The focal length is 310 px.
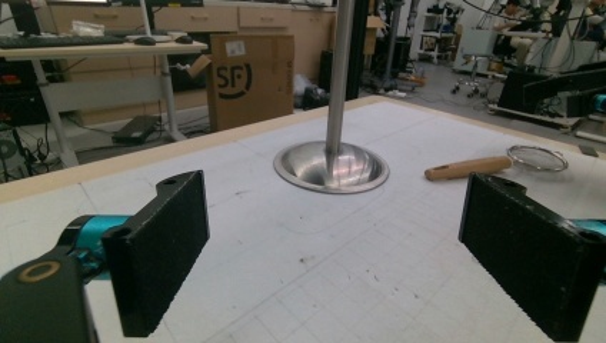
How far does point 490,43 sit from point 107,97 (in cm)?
366.1

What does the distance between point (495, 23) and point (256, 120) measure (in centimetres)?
308.1

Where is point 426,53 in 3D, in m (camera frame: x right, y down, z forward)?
(1.630, -1.561, 4.083)

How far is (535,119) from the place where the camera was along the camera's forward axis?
2.710 metres

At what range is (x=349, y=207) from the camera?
32.7cm

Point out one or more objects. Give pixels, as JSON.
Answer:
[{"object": "handle", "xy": [469, 169]}]

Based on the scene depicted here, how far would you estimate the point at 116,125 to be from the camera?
7.254ft

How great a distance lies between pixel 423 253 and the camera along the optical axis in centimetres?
27.0

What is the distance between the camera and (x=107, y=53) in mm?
1240

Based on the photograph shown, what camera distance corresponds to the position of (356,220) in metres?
0.307

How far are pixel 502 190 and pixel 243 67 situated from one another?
1868mm

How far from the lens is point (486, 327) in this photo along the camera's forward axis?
207 mm

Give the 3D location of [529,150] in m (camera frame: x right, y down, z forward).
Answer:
(0.366, -0.034, 0.498)

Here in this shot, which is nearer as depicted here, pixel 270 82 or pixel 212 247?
pixel 212 247

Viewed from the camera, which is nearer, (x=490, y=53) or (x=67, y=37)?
(x=67, y=37)

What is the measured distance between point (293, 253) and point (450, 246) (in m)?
0.143

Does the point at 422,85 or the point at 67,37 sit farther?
the point at 422,85

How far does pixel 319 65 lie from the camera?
3144 mm
